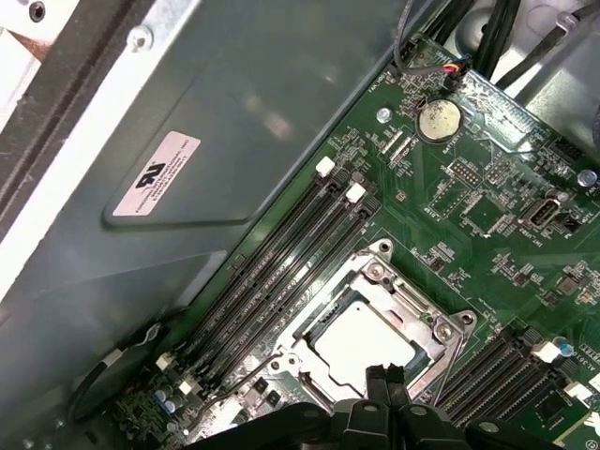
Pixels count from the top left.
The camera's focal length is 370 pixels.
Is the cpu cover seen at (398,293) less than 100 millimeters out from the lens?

no

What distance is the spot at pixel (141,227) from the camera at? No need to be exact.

117 millimeters

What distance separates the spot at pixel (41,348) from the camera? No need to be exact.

125 millimeters

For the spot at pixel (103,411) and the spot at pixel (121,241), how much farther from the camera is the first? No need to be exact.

112 millimeters

